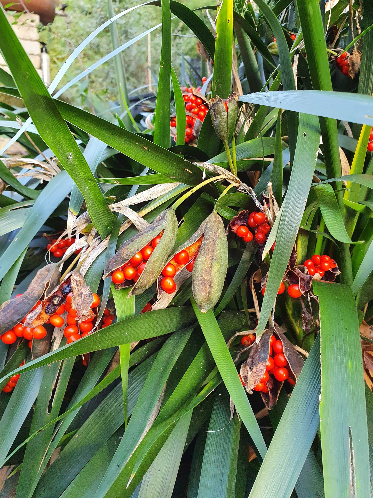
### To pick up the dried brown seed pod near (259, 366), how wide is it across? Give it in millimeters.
41 mm.

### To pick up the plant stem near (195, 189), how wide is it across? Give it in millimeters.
3 mm.

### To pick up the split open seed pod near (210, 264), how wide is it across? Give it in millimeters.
19 mm.

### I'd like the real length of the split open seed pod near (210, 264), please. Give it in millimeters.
55 mm.

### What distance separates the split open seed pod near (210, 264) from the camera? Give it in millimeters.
214 mm.

